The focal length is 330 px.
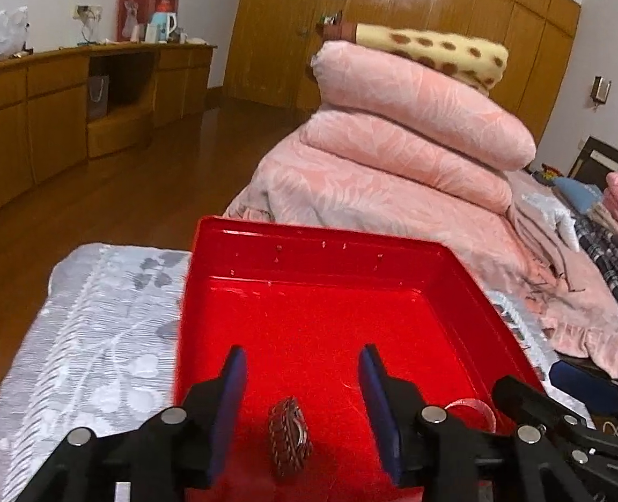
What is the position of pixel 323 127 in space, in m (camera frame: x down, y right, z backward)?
(-0.324, 0.039, -0.823)

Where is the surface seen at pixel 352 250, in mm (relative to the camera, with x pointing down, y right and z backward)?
(-1, 41, -309)

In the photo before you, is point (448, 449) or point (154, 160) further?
point (154, 160)

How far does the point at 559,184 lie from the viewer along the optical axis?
1.648 meters

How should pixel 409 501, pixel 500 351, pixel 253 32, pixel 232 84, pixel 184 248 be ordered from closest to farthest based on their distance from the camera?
pixel 409 501 → pixel 500 351 → pixel 184 248 → pixel 253 32 → pixel 232 84

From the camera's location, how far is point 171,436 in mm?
62

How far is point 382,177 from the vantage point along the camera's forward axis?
814 millimetres

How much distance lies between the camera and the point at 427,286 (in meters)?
0.346

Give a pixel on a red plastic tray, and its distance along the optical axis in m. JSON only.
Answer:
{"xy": [318, 240], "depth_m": 0.296}

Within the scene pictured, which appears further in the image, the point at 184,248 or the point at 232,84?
the point at 232,84

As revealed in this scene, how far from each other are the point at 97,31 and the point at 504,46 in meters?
3.357

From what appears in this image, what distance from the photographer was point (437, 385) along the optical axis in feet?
0.834

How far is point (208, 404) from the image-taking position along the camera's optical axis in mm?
78

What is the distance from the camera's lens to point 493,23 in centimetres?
220.7

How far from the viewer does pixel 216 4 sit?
2.563 metres

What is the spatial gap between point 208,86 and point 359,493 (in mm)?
3748

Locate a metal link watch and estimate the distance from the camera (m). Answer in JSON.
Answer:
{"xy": [288, 442], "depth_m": 0.169}

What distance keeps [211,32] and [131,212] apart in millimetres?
2591

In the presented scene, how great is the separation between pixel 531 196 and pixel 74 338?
134.1 centimetres

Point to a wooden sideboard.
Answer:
(34,116)
